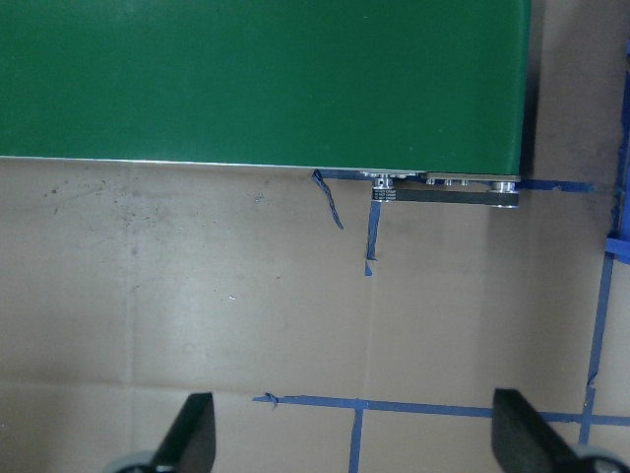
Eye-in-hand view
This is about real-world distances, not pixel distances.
Q: Could you work out the distance between the point at <288, 365> and the point at <498, 257>?
A: 9.5 inches.
Q: is the point at <191, 281> further away than 10 inches from cam
A: Yes.
Q: Could you work out the distance between the point at <191, 281> and the point at <164, 114>?
A: 6.8 inches.
Q: Has the point at <429, 452> got more than 10 inches of space between it and the camera?
A: Yes.
Q: What is the range offset of the point at <288, 365> behind the point at <164, 114>?
A: 3.5 inches.
